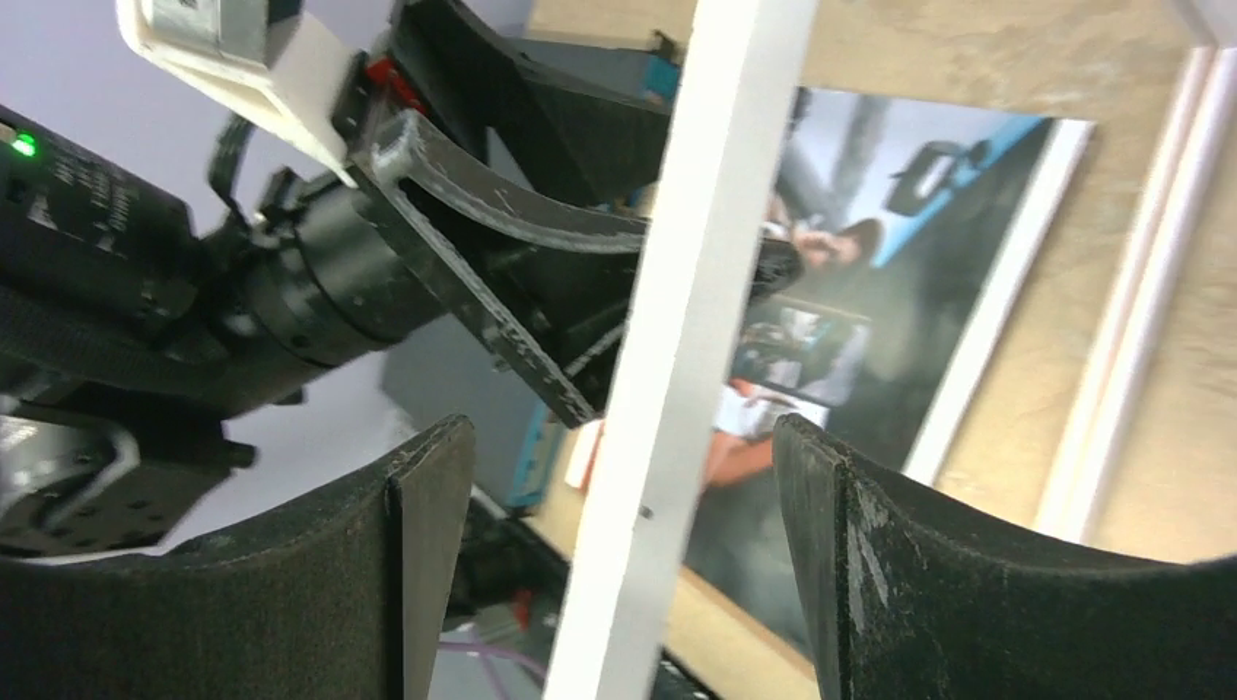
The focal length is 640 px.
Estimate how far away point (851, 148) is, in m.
0.457
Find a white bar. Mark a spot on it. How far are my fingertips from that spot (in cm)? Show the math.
Where the fingertips would meet: at (623, 425), depth ≈ 15.0 cm
White bar: at (680, 244), depth ≈ 15.0 cm
Forward = object depth - fingertip depth = 15.0 - 15.0 = 0.0 cm
Right of the fingertips ≈ 1.3 cm
Down from the fingertips ≈ -4.3 cm
Distance = √(forward² + right² + down²) = √(0.0² + 1.3² + (-4.3)²) = 4.5 cm
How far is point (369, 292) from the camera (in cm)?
19.4
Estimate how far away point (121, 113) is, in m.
0.538
